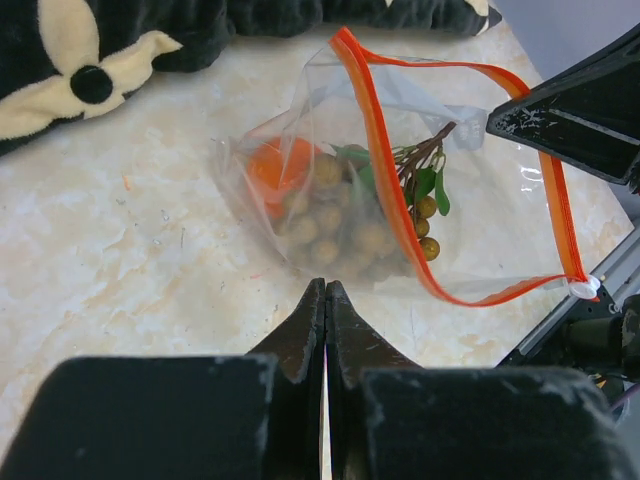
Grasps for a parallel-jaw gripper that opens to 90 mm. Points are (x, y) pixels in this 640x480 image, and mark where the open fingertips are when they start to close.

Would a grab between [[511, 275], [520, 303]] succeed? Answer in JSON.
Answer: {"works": true}

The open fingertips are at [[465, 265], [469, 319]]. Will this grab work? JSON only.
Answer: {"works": false, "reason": "off_balance"}

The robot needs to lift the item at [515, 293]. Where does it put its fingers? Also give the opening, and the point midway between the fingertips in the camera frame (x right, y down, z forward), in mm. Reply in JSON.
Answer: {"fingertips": [[500, 283], [510, 309]], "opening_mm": 32, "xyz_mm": [213, 66, 459]}

